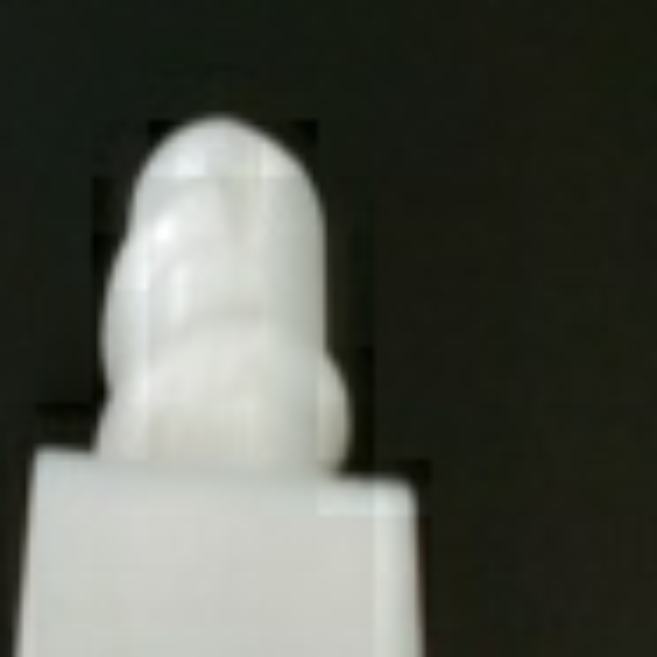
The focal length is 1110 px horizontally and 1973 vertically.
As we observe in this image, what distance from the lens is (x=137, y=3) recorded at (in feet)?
0.479

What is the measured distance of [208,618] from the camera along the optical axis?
84 millimetres

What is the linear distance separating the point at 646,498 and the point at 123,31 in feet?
0.231

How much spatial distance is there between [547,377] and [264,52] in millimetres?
42

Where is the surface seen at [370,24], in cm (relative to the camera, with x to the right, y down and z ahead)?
(0.5, -2.3, 14.9)

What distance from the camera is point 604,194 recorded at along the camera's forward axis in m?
0.143

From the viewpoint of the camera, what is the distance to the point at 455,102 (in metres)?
0.146

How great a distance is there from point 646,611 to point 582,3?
0.050 m

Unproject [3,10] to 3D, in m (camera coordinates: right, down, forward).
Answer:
(-0.043, -0.024, 0.143)

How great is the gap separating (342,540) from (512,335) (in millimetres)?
52

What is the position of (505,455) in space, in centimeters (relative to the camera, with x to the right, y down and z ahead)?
(1.9, 0.8, 12.9)

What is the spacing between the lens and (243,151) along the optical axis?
0.349ft

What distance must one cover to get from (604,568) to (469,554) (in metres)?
0.014

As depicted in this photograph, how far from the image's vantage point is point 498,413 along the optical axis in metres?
0.131

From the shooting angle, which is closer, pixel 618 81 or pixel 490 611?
pixel 490 611

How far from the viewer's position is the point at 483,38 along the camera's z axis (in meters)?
0.150

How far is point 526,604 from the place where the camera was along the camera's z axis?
12.3 cm

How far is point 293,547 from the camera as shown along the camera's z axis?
8.7cm
